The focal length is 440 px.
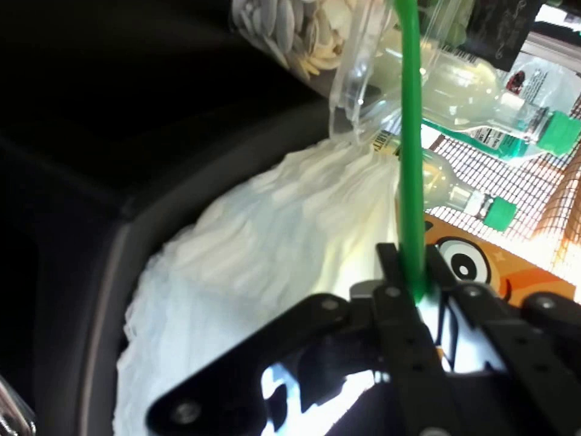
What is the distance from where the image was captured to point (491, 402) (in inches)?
3.33

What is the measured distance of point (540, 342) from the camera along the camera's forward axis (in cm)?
9.3

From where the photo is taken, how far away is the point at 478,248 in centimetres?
49.6

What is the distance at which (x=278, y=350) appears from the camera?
3.96 inches

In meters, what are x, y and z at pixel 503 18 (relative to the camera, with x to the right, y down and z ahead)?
(0.146, -0.137, 0.294)

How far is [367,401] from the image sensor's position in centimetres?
8.8

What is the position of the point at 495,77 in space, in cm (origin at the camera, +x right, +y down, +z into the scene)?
(13.1, -8.9, 27.3)

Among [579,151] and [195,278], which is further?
[579,151]

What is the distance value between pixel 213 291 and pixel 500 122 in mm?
224

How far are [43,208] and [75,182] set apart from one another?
0.012 meters

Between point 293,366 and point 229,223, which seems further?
point 229,223

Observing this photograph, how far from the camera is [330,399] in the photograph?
0.384 feet

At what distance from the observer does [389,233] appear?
20.0cm

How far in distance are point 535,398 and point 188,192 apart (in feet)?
0.372

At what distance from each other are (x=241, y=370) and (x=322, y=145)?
6.94 inches

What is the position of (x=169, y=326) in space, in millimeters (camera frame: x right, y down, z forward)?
(-40, 37, 153)

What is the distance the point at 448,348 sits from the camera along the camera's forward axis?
0.419 feet

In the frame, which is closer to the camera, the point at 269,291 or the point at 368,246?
the point at 269,291

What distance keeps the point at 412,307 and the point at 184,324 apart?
0.253 feet

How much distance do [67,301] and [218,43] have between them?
0.112 m

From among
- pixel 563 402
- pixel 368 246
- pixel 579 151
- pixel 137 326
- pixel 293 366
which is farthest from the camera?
pixel 579 151

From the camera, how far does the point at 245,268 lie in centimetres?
15.4

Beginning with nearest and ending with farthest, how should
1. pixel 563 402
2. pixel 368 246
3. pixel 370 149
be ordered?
1. pixel 563 402
2. pixel 368 246
3. pixel 370 149
